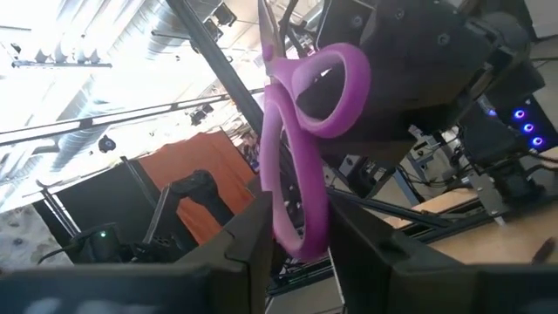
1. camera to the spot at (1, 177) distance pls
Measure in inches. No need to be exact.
124 in
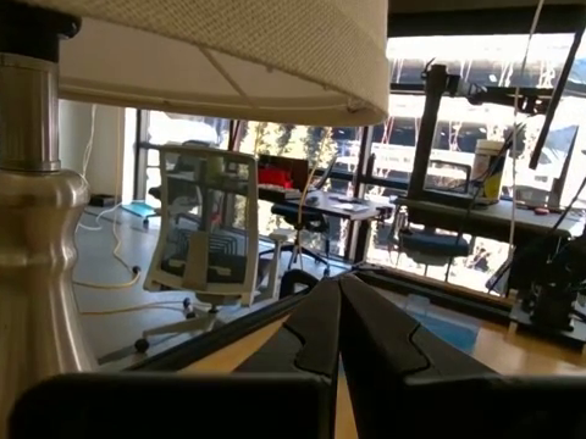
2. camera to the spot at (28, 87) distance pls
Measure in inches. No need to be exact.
5 in
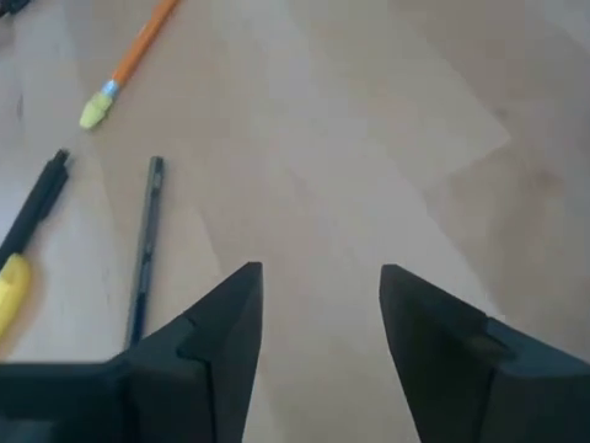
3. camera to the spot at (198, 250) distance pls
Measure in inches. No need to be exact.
7 in
